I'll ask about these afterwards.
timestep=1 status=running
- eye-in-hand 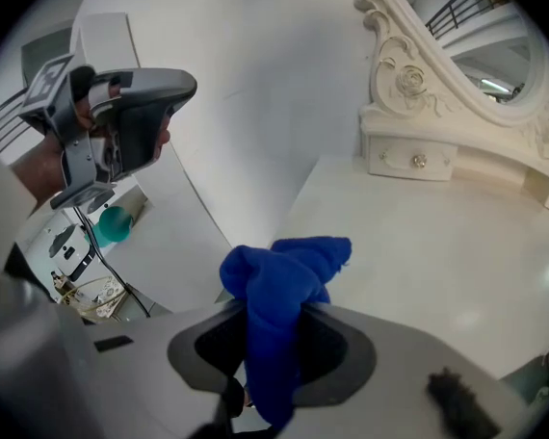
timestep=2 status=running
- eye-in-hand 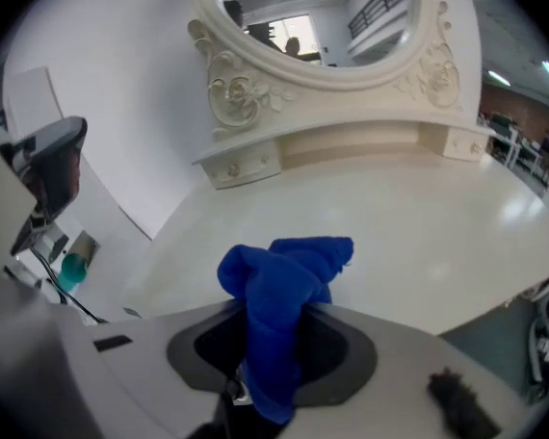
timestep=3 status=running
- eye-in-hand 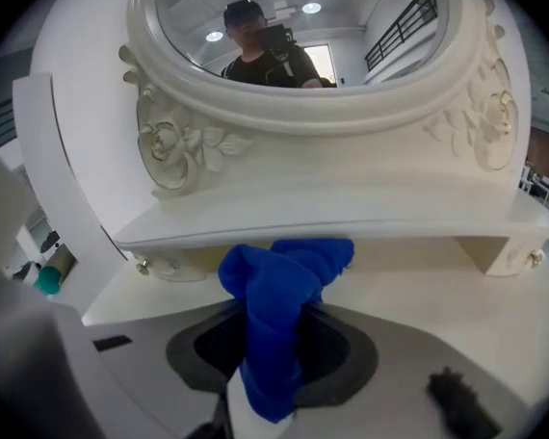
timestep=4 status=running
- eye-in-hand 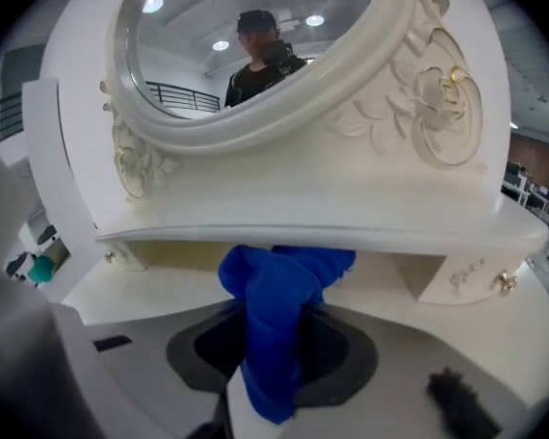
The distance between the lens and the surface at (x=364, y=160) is 14.6 centimetres.
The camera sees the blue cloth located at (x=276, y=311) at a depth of 7.7 centimetres.
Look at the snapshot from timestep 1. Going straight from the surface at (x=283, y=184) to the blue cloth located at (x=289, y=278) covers 48.4 centimetres.
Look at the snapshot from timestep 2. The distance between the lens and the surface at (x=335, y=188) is 21.8 centimetres.
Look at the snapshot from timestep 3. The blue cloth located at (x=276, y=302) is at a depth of 7.8 centimetres.
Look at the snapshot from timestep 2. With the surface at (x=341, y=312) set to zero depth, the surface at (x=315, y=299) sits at 2.0 centimetres.
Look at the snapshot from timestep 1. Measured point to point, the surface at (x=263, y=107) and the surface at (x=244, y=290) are 48.4 centimetres apart.
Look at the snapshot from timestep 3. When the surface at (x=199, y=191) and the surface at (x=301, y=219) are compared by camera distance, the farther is the surface at (x=199, y=191).
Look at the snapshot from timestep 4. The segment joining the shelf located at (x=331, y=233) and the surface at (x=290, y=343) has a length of 7.3 centimetres.
